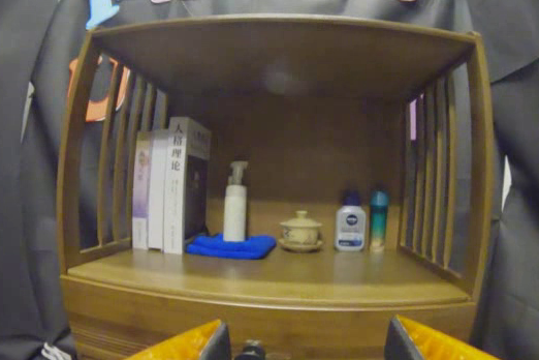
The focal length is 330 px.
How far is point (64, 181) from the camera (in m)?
0.342
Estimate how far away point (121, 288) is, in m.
0.345
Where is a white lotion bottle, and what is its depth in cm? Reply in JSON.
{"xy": [233, 202], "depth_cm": 65.1}
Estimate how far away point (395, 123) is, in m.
0.703
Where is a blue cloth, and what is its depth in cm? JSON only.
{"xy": [205, 246], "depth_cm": 55.5}
